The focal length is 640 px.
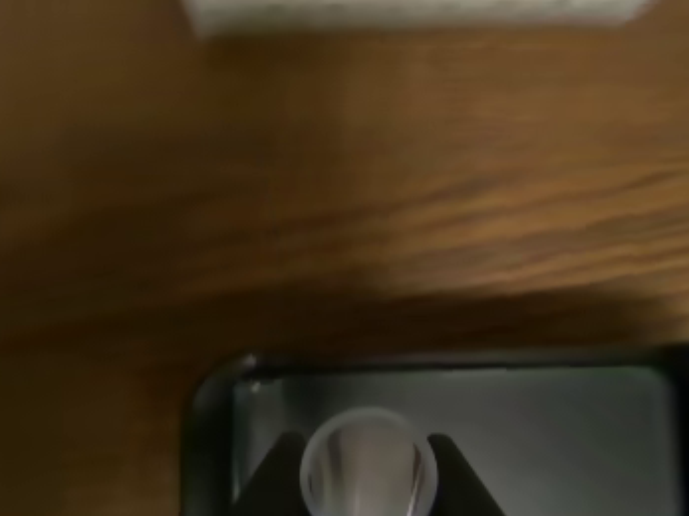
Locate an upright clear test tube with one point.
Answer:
(368, 473)

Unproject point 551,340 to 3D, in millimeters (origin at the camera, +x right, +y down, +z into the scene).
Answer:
(80, 32, 247)

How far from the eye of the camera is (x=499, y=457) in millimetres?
238

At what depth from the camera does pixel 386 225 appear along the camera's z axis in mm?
251

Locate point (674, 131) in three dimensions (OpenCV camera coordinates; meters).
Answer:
(0.140, -0.053, 0.264)

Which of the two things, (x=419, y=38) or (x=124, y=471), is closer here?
(x=124, y=471)

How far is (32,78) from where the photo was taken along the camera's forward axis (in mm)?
251

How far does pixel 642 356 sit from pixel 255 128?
167mm

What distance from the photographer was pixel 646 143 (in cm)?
26.2

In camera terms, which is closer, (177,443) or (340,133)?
(177,443)

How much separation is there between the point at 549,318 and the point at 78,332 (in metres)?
0.18

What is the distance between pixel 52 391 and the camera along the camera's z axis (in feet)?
0.77

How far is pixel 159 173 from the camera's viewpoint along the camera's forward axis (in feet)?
0.82

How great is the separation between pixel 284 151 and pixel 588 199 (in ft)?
0.41

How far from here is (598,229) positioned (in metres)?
0.26

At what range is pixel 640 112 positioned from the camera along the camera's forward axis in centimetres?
26.4

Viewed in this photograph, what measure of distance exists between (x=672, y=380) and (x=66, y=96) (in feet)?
0.84

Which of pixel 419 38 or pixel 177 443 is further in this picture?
pixel 419 38
